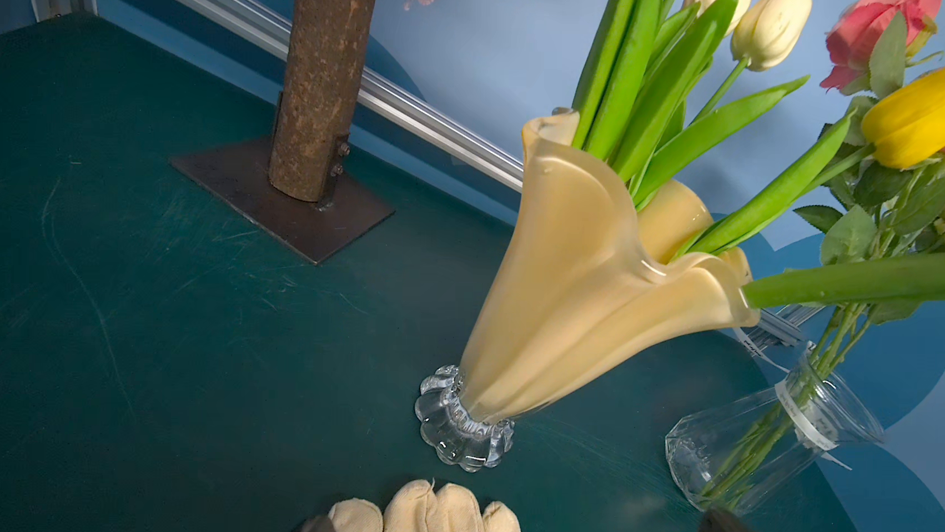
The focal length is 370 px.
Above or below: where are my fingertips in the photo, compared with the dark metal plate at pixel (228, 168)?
below
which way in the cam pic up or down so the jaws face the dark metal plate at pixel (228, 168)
up
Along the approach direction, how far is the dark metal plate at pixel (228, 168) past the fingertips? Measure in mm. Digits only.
281
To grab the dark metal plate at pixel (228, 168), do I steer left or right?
left
